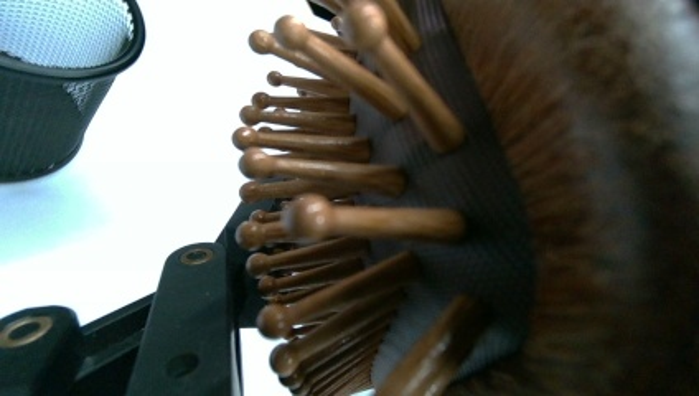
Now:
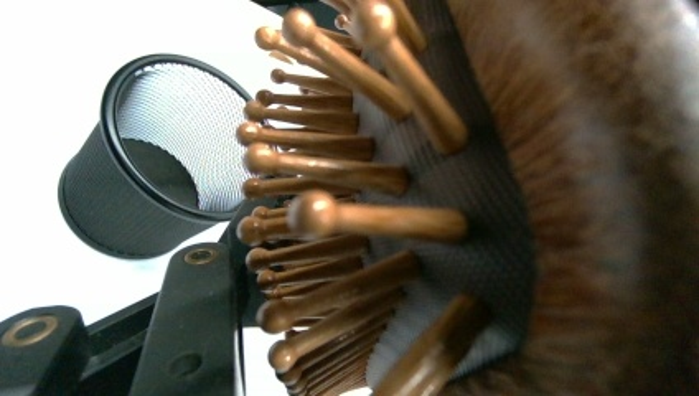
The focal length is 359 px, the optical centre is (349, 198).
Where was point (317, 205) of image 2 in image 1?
moved
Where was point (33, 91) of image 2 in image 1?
out of view
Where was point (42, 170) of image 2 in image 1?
out of view
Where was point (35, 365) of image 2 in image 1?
on the gripper
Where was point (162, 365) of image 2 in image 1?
on the gripper
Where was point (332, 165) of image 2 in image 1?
moved
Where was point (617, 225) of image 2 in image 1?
on the gripper
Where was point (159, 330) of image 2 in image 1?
on the gripper
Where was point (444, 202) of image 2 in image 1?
on the gripper
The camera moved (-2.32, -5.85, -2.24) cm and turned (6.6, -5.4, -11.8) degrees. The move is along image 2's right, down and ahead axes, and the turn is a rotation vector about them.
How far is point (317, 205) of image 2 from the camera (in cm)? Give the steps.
In image 1: it moved, so can't triangulate
Estimated depth ≈ 4.9 cm
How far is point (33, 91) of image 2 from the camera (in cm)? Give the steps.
In image 1: out of view, so can't triangulate
Estimated depth ≈ 21.3 cm
